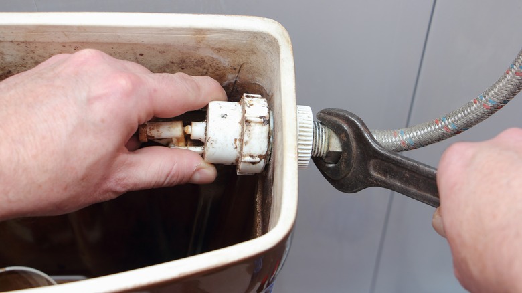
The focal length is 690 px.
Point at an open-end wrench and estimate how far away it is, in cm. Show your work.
Pixel: (373, 162)
Endpoints: (317, 118), (439, 201)
Span in the image = sqrt((439 - 317)^2 + (201 - 118)^2) = 148 px
True span ≈ 8.7 cm
Depth = focal length * true span / span in the image = 690 * 8.7 / 148 = 40.6 cm
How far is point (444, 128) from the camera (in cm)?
41.7
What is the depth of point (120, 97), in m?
0.377
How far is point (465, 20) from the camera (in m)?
0.531
